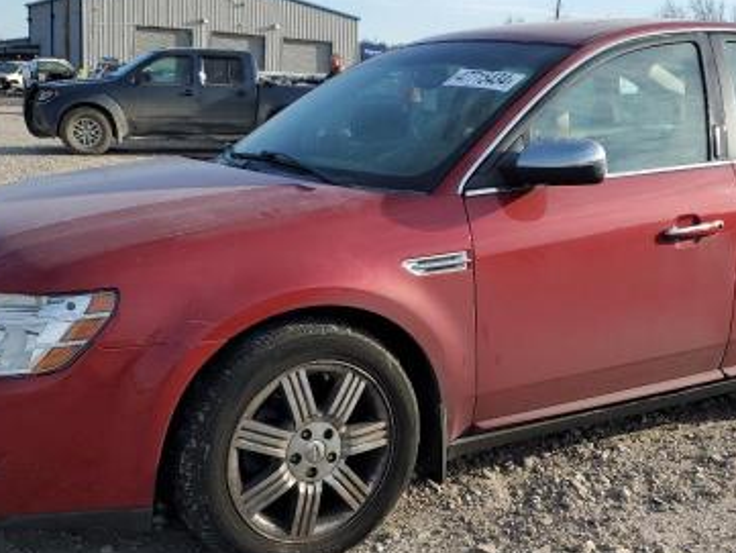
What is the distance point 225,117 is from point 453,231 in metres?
14.3

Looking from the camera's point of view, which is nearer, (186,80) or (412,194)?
(412,194)

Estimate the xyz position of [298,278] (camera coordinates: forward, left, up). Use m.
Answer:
(3.07, 0.20, -0.01)

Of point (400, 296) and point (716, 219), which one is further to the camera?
point (716, 219)

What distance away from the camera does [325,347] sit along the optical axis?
123 inches

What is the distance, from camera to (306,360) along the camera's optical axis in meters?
3.11

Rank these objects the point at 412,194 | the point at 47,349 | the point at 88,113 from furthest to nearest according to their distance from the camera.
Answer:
1. the point at 88,113
2. the point at 412,194
3. the point at 47,349

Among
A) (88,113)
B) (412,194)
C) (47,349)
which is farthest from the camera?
(88,113)

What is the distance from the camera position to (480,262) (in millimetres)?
3370

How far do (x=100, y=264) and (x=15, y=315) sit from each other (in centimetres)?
26

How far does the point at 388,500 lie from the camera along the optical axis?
334 cm

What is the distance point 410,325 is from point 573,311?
637 millimetres

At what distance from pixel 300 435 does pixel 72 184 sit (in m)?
1.42

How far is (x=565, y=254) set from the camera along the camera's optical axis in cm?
351

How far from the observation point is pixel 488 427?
354 cm

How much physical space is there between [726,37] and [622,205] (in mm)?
1044

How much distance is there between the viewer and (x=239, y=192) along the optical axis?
137 inches

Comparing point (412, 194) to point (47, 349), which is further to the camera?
point (412, 194)

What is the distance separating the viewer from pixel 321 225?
3.21 meters

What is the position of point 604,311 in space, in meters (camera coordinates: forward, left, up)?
(3.62, -0.81, -0.12)

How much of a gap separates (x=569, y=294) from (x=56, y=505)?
5.65 feet

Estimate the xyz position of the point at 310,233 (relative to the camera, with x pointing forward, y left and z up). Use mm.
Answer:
(3174, 167, 127)

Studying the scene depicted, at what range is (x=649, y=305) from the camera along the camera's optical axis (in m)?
3.72
